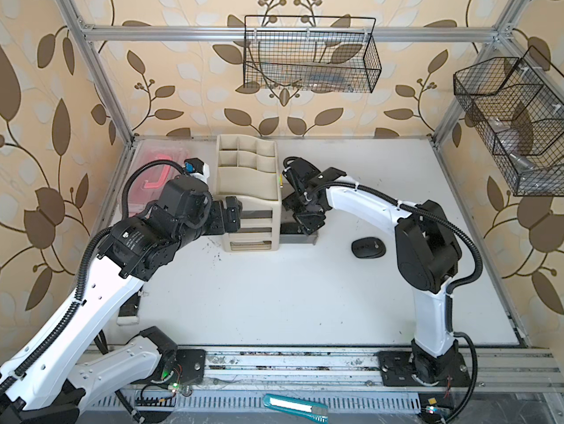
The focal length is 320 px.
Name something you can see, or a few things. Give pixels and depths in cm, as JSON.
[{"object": "teal utility knife", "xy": [318, 413], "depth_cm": 68.4}]
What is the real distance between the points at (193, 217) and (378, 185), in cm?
77.3
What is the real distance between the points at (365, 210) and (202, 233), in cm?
29.9
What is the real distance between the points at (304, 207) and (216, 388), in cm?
44.8
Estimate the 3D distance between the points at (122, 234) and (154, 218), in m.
0.055
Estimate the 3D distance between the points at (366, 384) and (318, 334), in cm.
14.2
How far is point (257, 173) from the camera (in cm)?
80.3
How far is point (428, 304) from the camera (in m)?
0.568
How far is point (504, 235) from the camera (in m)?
0.926
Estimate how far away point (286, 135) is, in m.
1.267
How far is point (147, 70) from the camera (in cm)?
105.4
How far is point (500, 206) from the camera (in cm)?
94.6
